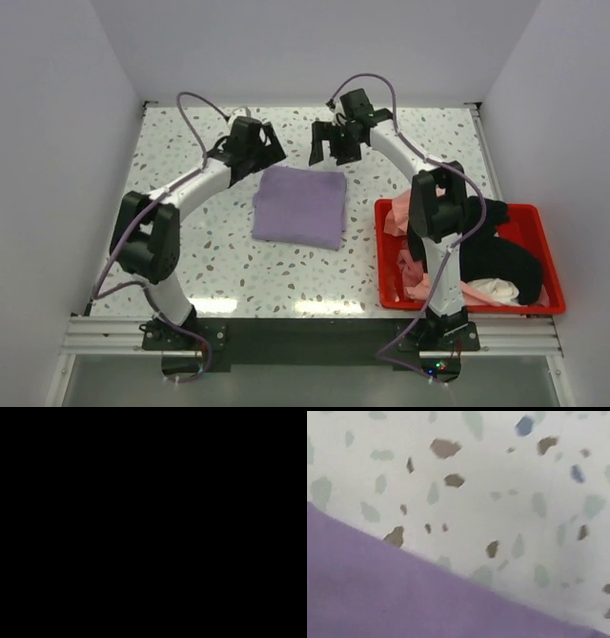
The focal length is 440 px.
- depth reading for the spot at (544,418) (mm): 328
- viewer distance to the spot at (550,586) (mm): 325
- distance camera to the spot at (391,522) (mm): 263
